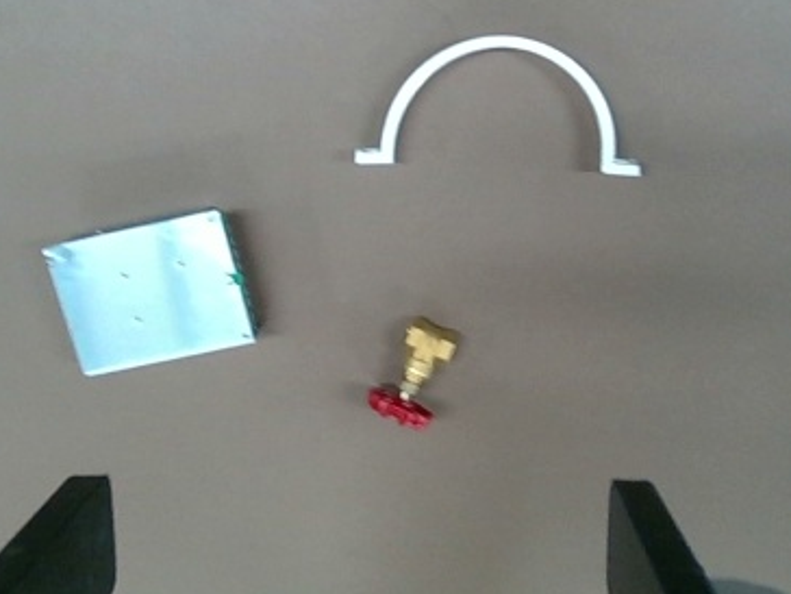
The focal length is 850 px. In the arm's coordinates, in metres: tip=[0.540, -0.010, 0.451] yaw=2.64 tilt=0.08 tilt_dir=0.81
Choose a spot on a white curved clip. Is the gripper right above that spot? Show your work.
White curved clip: at (370, 155)
Going straight down, the gripper lands at: (411, 191)
Error right in the image ≈ -0.027 m
Error up in the image ≈ 0.030 m
Image right, in the arm's axes = (cos(yaw), sin(yaw)) = (cos(2.64), sin(2.64)) = (-0.877, 0.481)
Image up, in the arm's axes = (-sin(yaw), cos(yaw)) = (-0.481, -0.877)
Move = error right · image right + error up · image up = -0.027 · (-0.877, 0.481) + 0.030 · (-0.481, -0.877) = (0.009, -0.039) m
New position = tip + move = (0.540, -0.010) + (0.009, -0.039) = (0.549, -0.049) m
Distance to move = √(0.009² + (-0.039)²) = 0.040 m
Lined up (within 0.02 m)? 0.040 ≥ 0.02, so no
